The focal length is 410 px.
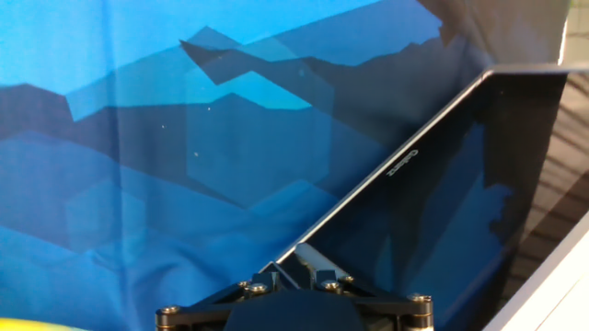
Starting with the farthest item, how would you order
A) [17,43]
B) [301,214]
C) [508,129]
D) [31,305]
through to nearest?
1. [301,214]
2. [508,129]
3. [31,305]
4. [17,43]

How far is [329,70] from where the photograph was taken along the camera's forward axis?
18.52 inches

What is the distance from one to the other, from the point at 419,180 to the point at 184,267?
0.262 m

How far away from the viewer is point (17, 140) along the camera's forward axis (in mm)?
354

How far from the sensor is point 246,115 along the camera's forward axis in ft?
1.438

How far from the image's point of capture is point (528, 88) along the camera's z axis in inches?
18.06

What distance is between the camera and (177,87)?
402 mm

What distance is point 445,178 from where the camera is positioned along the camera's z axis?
420 mm

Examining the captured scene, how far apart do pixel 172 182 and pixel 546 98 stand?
393 millimetres

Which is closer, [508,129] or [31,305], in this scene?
[31,305]

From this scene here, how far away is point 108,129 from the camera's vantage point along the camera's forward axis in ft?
1.256

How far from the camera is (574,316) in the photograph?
0.293m

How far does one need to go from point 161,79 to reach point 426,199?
0.282 meters

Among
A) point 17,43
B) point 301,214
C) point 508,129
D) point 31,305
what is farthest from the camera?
point 301,214

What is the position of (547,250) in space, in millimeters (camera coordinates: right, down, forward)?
(180, 57, 301)

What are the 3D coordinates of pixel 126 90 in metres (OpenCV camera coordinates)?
(-0.157, -0.074, 0.383)

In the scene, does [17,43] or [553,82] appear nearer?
[17,43]

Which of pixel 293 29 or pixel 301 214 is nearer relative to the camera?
pixel 293 29

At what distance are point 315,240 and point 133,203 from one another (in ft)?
0.620

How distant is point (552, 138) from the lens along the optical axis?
1.278 ft

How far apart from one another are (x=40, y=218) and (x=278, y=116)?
0.246 meters

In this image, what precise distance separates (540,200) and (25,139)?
43.6cm

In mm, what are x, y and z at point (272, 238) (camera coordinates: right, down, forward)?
(-29, 78, 480)
